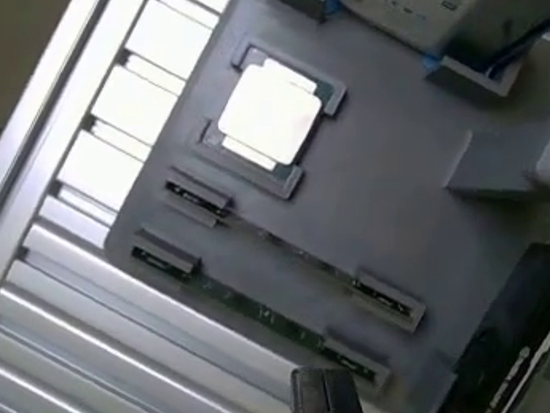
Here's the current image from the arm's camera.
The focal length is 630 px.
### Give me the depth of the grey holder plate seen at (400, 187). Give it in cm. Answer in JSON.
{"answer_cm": 32.5}

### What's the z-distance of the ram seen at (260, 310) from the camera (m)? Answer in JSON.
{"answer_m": 0.329}

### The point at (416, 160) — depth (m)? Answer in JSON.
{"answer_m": 0.324}

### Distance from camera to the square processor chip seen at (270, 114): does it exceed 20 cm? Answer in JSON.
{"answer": true}

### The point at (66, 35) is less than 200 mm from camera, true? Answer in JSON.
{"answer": false}

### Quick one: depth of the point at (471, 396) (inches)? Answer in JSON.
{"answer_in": 10.6}

